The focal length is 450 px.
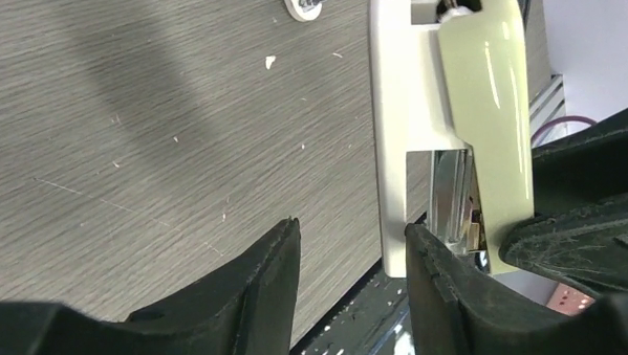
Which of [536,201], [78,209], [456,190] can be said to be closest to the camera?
[456,190]

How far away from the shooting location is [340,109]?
1.142 feet

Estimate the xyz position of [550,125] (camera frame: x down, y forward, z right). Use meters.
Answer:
(-0.082, 0.670, 0.369)

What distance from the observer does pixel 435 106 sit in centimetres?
11.9

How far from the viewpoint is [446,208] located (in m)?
0.144

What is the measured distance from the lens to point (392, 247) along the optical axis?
5.63 inches

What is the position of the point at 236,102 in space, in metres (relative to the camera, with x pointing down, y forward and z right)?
(-0.047, 0.285, -0.047)

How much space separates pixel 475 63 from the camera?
0.356 feet

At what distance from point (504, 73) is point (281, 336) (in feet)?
0.277

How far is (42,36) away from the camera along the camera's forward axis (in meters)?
0.212

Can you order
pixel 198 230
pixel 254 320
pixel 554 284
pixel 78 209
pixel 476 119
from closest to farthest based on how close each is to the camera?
pixel 254 320, pixel 476 119, pixel 78 209, pixel 198 230, pixel 554 284

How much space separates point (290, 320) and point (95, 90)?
16.8cm

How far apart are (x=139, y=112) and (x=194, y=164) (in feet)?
0.137

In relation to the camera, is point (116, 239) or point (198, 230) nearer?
point (116, 239)

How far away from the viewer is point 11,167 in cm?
20.9

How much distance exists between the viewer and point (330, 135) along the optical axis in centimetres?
34.3

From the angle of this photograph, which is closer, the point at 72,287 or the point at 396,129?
the point at 396,129

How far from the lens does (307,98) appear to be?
1.065 feet

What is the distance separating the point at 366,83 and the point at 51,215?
24.0 cm

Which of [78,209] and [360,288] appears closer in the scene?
[78,209]

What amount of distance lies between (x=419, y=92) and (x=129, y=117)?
0.174 metres

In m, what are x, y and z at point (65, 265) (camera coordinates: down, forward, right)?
(0.042, 0.226, -0.117)

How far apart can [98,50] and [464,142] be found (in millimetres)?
187
